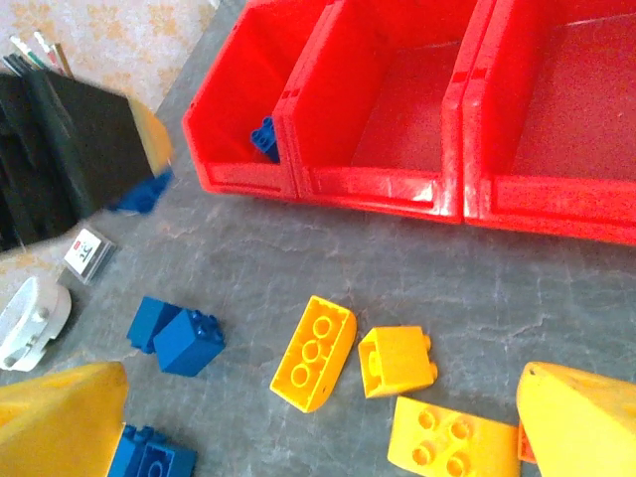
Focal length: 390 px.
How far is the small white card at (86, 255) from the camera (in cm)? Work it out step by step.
Actual size ≈ 5.7 cm
Edges: (74, 274), (101, 234)
Apparent size = √((101 − 74)² + (274 − 234)²) = 48 px
Depth = focal length × actual size / apparent size = 390 × 5.7 / 48 = 46.3 cm
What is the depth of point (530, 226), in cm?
19.4
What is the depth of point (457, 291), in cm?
23.0
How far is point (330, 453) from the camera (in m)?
0.229
